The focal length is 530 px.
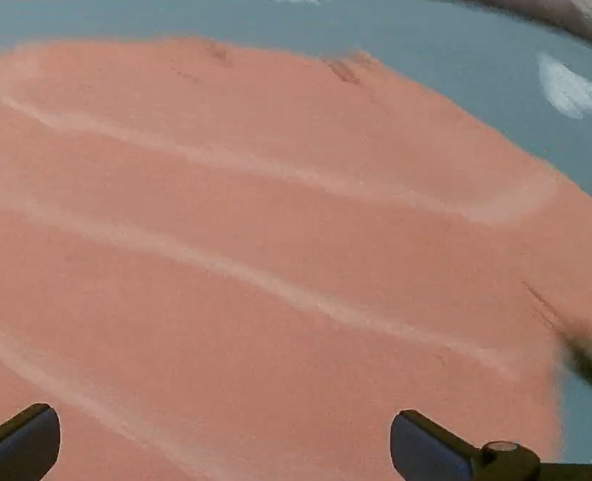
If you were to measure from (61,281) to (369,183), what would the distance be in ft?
0.566

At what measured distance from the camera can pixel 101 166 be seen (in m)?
0.309

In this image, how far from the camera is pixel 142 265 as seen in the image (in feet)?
0.802

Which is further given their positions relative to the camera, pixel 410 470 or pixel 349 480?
pixel 349 480

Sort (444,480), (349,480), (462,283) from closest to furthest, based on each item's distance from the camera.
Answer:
(444,480)
(349,480)
(462,283)

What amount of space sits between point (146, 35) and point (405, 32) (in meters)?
0.273

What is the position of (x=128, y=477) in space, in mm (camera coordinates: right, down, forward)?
(-57, 81, 165)

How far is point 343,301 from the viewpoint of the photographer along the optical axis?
23.3 centimetres

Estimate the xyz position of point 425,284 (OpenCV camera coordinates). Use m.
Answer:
(0.059, 0.019, 0.239)

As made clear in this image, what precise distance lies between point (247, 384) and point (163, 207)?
0.122m

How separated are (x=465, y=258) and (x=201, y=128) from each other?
0.191 m

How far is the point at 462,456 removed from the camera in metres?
0.098

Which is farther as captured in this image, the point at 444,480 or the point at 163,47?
the point at 163,47

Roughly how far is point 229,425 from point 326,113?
24.3cm

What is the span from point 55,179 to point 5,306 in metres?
0.104

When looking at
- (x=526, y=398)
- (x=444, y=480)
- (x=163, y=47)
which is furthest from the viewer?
(x=163, y=47)

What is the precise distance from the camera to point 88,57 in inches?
17.18

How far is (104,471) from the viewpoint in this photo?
165 mm

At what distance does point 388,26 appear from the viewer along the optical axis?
1.822ft

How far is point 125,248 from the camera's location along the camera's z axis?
25.4cm

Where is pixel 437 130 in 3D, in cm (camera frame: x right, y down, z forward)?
(9.6, -7.5, 34.9)

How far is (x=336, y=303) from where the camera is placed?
0.232 meters
